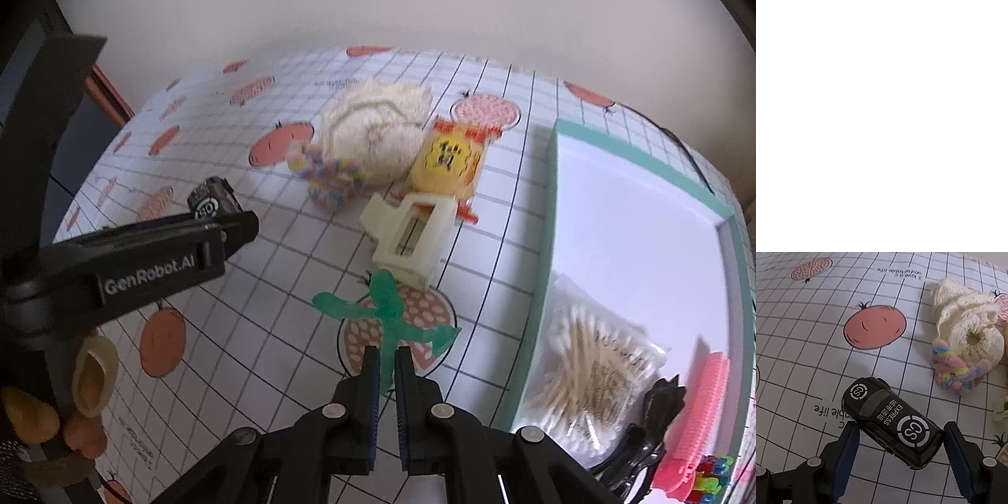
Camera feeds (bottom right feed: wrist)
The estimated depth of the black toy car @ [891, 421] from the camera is 4.1 inches.
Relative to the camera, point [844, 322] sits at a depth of 8.4 inches.
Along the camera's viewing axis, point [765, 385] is 7.3 inches out.
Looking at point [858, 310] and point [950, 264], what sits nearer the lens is point [858, 310].
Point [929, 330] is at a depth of 8.0 inches.
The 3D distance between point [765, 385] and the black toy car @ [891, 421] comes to 6.3 inches.
